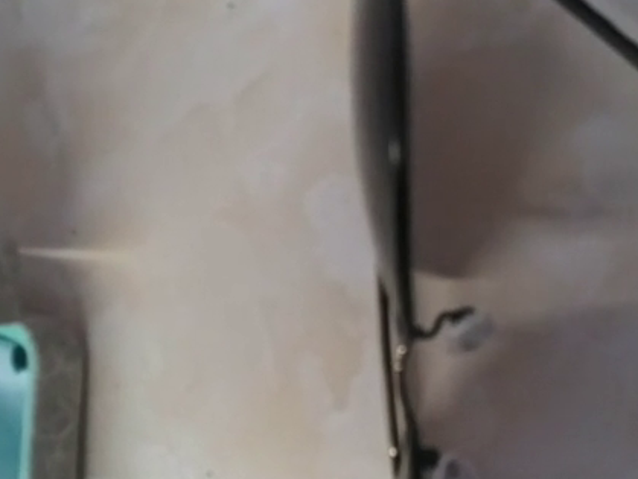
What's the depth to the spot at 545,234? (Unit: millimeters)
123 mm, roughly.
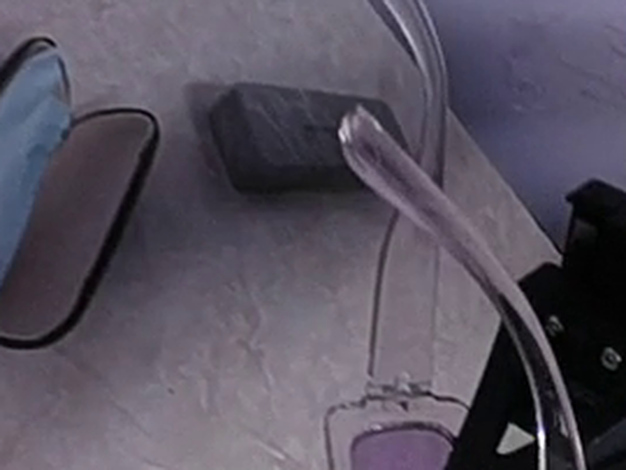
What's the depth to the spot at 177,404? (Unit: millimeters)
428 mm, roughly.
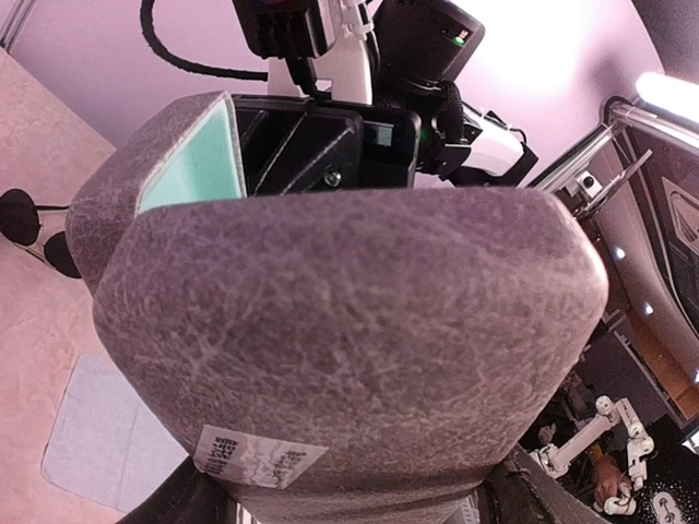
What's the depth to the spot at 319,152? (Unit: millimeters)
140 mm, roughly.
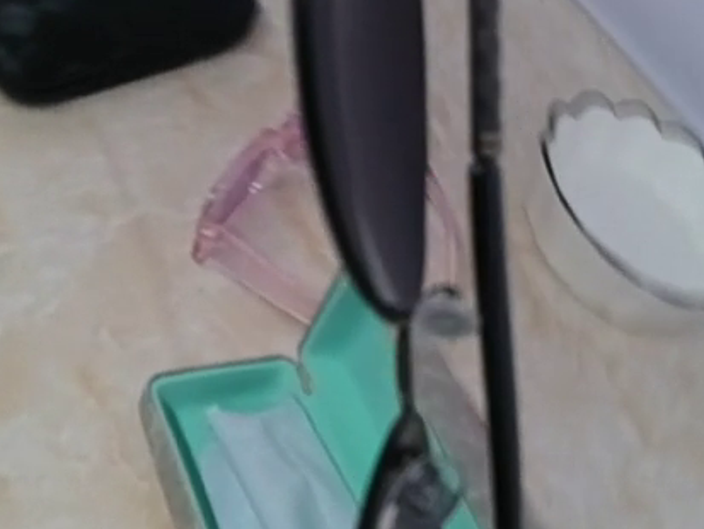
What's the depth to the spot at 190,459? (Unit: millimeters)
319 mm, roughly.
